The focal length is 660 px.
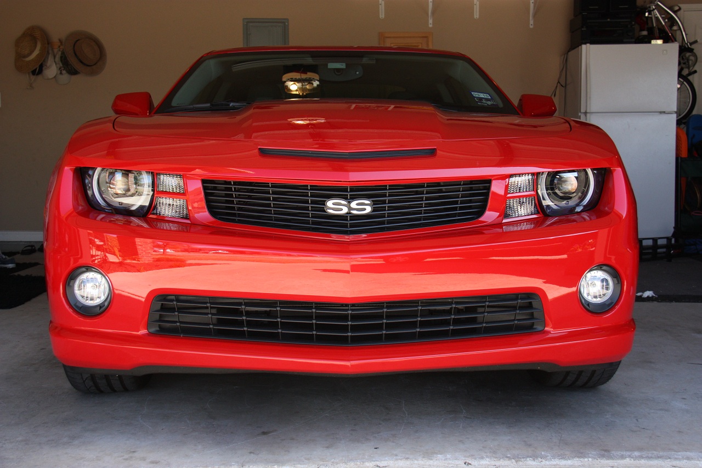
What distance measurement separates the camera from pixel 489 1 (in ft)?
22.4

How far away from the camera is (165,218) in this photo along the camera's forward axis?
1.75 m

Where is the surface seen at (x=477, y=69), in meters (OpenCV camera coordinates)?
(0.56, -0.73, 2.92)

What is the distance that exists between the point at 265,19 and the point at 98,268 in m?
5.60

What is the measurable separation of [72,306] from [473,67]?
1.99 meters

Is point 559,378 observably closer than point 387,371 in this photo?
No

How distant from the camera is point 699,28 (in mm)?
7059

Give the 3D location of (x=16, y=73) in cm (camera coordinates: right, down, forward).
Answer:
(-344, -165, 677)

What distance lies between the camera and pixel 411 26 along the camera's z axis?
22.3 ft

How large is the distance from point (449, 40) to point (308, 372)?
5804 mm

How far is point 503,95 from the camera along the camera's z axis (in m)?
2.74

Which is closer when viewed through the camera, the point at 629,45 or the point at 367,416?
the point at 367,416

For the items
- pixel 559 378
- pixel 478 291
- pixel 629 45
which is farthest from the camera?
pixel 629 45

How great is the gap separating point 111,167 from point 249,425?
0.82m

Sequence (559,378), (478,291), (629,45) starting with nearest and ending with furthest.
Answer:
(478,291) < (559,378) < (629,45)

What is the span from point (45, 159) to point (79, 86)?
842 mm

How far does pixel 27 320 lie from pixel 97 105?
414cm

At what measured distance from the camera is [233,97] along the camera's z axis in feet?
8.90

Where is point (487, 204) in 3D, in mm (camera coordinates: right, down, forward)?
(368, -80, 1765)

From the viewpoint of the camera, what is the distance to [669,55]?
19.7ft

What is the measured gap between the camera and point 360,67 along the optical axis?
9.25ft

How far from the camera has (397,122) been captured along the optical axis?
75.7 inches
